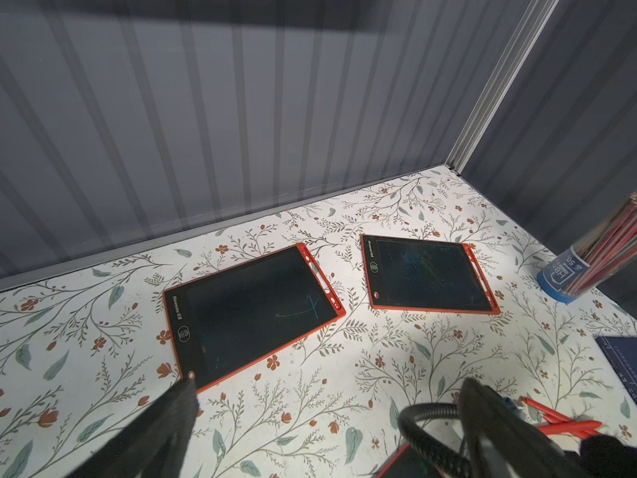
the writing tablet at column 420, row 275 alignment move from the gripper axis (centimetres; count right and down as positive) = [16.4, 17.6]
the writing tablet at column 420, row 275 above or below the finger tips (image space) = above
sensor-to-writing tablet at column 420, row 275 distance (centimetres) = 46.6
